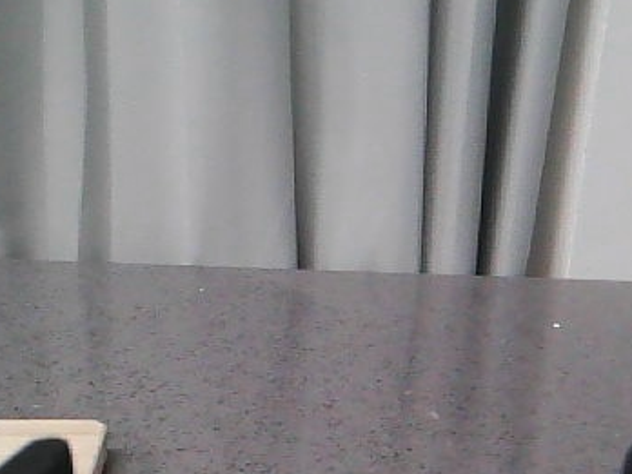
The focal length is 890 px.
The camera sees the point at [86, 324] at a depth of 631mm.
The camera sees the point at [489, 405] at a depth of 536mm.
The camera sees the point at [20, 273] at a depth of 732mm.
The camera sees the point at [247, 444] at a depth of 476mm.
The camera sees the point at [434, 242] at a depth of 789mm.
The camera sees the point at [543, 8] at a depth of 740mm.
